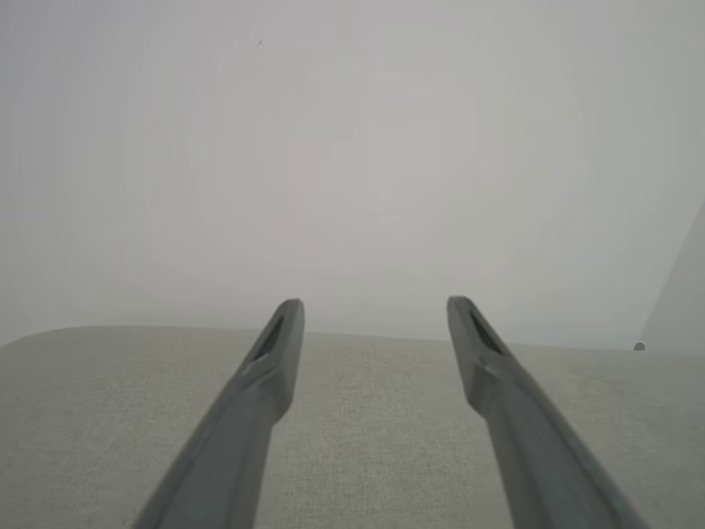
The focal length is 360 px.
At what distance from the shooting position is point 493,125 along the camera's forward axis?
0.509 metres

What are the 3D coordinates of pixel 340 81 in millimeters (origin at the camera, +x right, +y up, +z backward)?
(-16, 243, -470)

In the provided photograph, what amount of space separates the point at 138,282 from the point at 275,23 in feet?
1.336

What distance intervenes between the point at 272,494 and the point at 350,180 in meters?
0.396

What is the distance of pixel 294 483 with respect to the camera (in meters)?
0.256

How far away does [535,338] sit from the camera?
2.175ft

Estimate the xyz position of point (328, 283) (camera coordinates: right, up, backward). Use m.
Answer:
(-0.037, -0.029, -0.579)

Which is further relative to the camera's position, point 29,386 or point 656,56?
point 656,56

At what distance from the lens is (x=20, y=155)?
1.562 ft

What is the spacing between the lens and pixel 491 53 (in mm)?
466

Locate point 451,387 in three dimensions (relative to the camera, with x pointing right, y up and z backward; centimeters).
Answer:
(10.2, -12.6, -36.6)

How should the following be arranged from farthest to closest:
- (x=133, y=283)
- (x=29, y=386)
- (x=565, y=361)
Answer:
(x=133, y=283) → (x=565, y=361) → (x=29, y=386)

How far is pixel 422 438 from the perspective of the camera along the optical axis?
299 mm

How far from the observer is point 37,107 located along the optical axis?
0.455m

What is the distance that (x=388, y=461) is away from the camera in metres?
0.276

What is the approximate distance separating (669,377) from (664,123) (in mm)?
400

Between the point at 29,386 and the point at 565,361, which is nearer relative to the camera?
the point at 29,386

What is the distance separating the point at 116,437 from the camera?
0.285 meters

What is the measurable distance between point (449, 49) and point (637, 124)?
337 millimetres

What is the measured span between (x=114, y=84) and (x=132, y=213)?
16.6 cm

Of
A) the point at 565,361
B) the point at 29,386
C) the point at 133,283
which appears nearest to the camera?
the point at 29,386

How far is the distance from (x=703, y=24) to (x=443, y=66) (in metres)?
0.408
